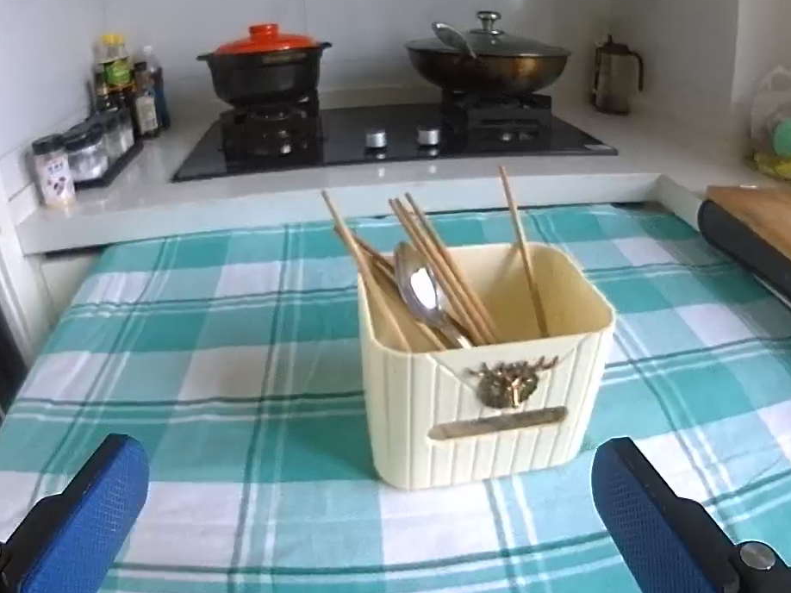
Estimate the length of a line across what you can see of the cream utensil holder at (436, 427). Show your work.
Actual size ≈ 17.8 cm
Opposite edges: (478, 245), (503, 476)
Size in pixels = √((503 - 478)² + (476 - 245)²) = 232 px
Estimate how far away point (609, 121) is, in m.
1.07
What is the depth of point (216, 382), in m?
0.47
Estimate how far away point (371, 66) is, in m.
1.20
